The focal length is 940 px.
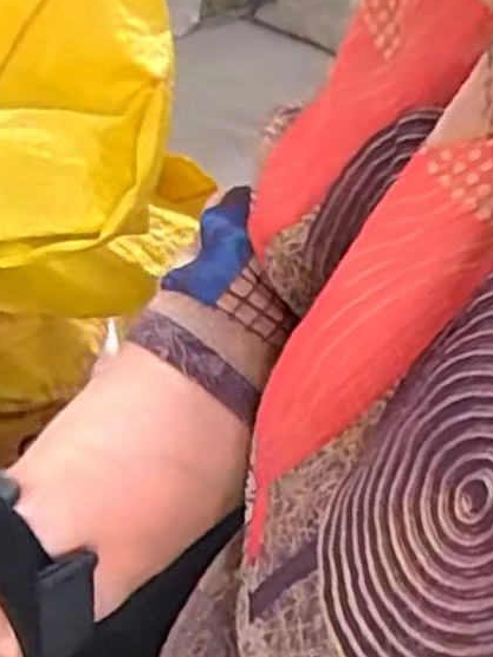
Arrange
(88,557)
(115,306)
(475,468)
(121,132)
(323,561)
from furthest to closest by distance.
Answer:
1. (115,306)
2. (121,132)
3. (88,557)
4. (323,561)
5. (475,468)

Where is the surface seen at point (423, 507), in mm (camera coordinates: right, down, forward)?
(44, 44, 234)

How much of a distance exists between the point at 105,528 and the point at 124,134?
260mm

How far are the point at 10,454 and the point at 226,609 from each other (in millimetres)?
282

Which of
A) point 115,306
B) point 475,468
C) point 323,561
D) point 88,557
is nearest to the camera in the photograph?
point 475,468

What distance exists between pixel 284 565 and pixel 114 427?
8.4 cm

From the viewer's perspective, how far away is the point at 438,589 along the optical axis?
224 mm

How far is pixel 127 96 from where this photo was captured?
52.3 cm

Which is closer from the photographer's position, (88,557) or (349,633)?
(349,633)

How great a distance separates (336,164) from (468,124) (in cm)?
7.3

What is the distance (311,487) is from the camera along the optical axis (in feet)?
0.92

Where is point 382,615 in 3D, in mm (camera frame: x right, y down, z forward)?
(34, 71, 235)

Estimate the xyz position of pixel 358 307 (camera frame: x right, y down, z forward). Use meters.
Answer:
(0.032, -0.006, 0.267)

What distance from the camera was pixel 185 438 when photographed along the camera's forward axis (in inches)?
13.09

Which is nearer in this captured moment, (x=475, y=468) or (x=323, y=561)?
(x=475, y=468)

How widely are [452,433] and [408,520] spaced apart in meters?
0.03

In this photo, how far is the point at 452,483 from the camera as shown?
229 mm

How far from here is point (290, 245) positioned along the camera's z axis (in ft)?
1.02

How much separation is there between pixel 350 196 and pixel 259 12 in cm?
157.5

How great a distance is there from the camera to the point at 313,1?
5.325ft

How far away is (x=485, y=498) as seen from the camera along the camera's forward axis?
220 mm

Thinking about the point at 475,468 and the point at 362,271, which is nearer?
the point at 475,468

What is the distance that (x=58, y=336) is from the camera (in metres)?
0.66
